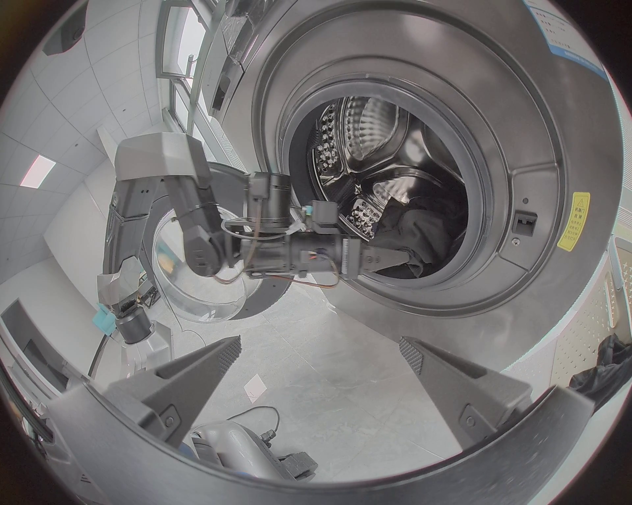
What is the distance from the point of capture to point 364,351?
491 millimetres

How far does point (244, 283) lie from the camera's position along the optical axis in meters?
0.325

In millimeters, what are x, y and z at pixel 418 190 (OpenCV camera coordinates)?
(278, -167, 409)

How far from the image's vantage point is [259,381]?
540mm

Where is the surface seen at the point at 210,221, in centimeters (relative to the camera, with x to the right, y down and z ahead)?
(-12.5, -3.5, 18.1)

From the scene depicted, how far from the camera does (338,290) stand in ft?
1.645

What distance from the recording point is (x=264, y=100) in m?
0.192

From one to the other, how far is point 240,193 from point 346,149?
0.370 m

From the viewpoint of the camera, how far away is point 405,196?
0.454 m

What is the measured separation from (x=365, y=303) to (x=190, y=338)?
3.568ft

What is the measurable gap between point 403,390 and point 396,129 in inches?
26.45

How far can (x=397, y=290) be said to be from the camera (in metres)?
0.297

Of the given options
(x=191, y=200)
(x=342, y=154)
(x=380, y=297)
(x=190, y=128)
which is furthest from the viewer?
(x=190, y=128)

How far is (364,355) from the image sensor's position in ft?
1.575

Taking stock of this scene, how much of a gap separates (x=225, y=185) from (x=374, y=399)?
0.644 m

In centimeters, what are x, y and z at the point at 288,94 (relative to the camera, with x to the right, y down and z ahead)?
(-3.5, -19.9, 16.8)

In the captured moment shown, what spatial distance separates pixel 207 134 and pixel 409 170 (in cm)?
277.3

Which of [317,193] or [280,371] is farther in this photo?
[280,371]

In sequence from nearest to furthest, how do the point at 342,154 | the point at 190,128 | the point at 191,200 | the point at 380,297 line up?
the point at 191,200 < the point at 380,297 < the point at 342,154 < the point at 190,128

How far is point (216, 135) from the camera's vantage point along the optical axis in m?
1.873

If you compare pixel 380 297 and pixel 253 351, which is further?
pixel 253 351

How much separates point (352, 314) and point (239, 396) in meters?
0.555

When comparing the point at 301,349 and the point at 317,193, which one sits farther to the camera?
the point at 301,349
